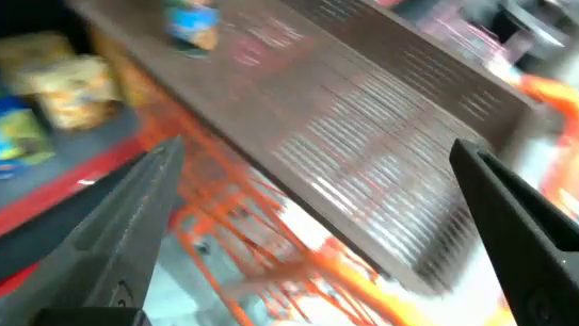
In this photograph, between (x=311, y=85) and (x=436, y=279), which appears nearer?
(x=436, y=279)

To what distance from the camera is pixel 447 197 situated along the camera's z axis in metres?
0.462

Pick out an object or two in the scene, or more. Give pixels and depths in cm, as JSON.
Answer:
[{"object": "cart tray", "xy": [360, 104], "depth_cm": 52.8}, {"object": "cart canister", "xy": [192, 9], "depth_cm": 44.1}]

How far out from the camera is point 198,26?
0.464 metres

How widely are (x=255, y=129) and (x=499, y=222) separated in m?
0.395

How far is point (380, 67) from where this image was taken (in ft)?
1.892

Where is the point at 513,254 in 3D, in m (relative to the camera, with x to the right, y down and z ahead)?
(0.057, 0.023, 0.087)

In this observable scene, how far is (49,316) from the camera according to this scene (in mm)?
61

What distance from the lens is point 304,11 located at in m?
0.610

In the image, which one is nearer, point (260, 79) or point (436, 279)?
point (436, 279)

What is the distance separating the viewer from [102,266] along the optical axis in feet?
0.232

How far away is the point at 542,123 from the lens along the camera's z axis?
43.0cm

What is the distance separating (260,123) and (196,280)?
786mm

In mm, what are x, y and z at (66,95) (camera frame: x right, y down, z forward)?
(-402, -123, 626)

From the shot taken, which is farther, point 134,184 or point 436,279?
point 436,279

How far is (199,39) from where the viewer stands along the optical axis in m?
0.482

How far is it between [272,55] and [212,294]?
819mm

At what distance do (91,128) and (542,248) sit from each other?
0.787m
